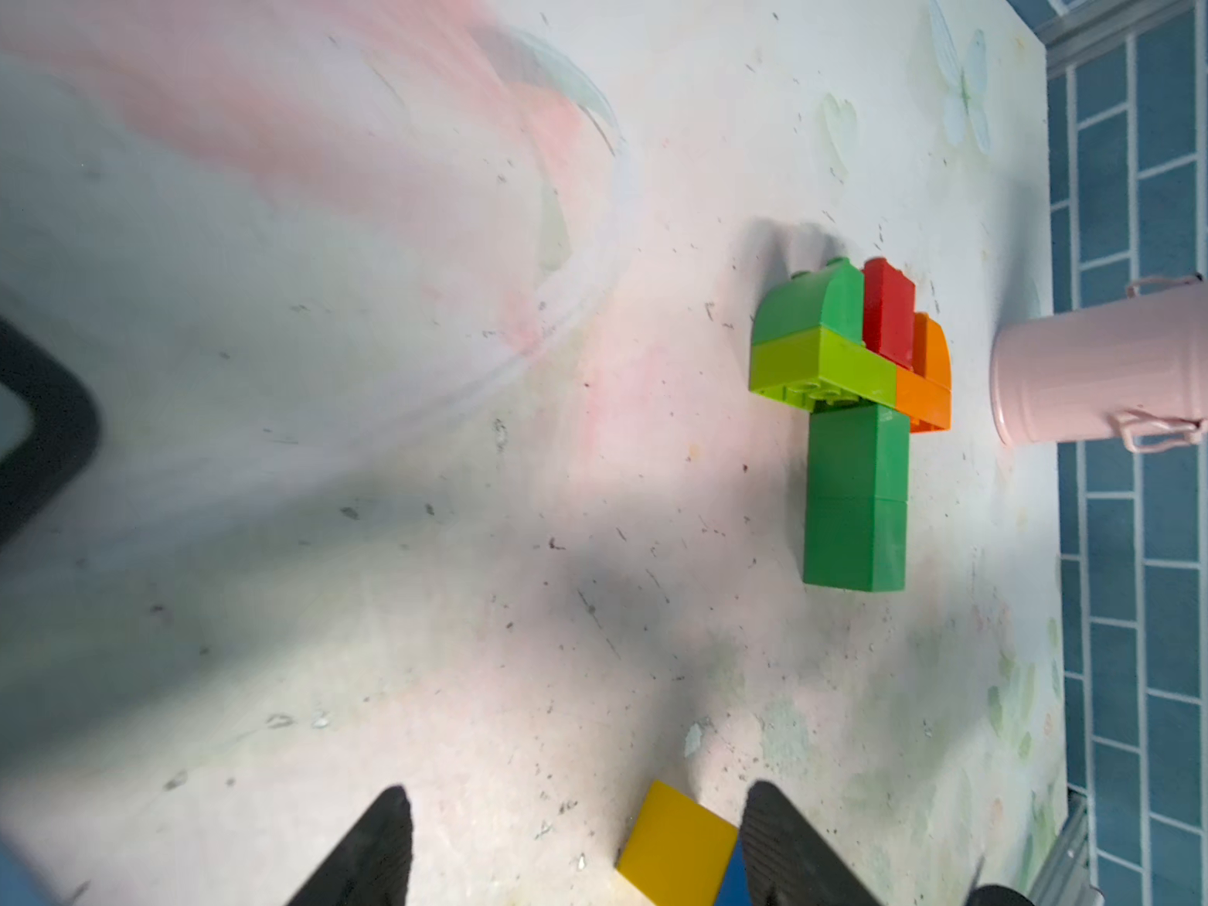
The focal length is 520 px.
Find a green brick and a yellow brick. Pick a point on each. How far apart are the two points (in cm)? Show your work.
Green brick: pixel (860, 439), depth ~ 23.1 cm
Yellow brick: pixel (680, 845), depth ~ 17.0 cm
Difference in the image plane ~ 16.0 cm
Depth difference = 23.1 - 17.0 = 6.1 cm
Distance = sqrt(difference in the image plane**2 + depth difference**2) = sqrt(16.0**2 + 6.1**2) = 17.1 cm
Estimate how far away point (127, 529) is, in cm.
10.6
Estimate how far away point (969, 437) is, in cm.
37.7
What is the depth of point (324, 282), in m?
0.13
